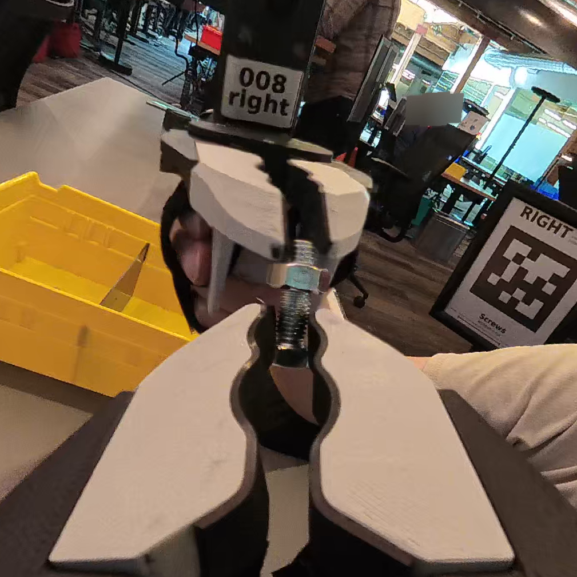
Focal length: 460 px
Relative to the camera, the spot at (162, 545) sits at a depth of 6.2 cm.
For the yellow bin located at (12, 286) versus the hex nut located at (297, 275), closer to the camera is the hex nut.
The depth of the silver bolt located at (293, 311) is 12.9 cm.
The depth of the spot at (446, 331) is 302.6 cm.
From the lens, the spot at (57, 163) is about 95.5 cm away.
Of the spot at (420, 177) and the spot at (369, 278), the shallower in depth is the spot at (420, 177).
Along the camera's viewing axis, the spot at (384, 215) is 251.7 cm out.
